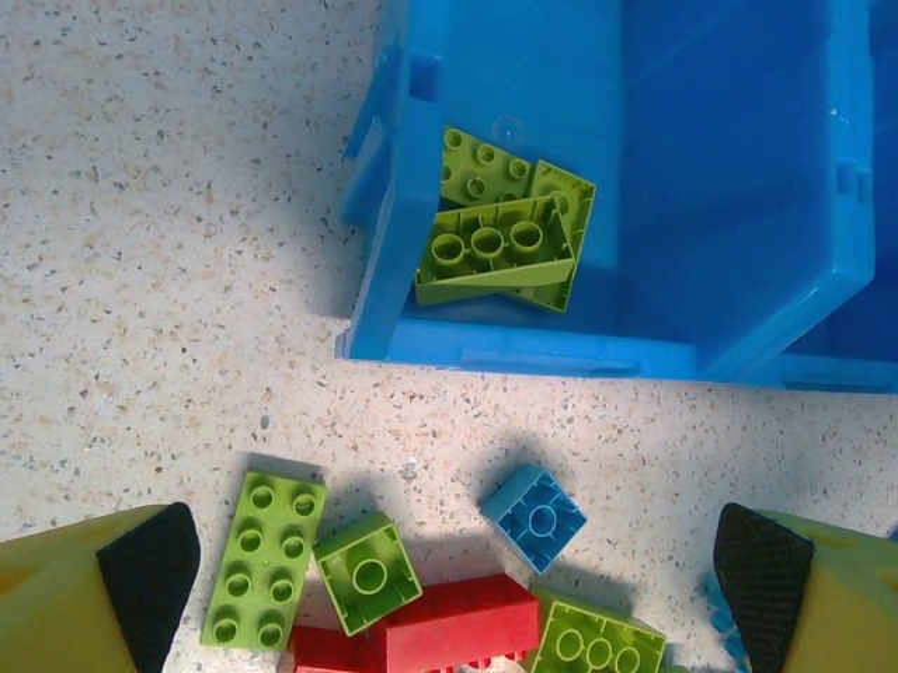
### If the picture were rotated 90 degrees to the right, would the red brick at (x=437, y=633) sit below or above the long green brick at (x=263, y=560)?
below

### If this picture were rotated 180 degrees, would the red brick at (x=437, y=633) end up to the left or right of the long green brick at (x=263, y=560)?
left

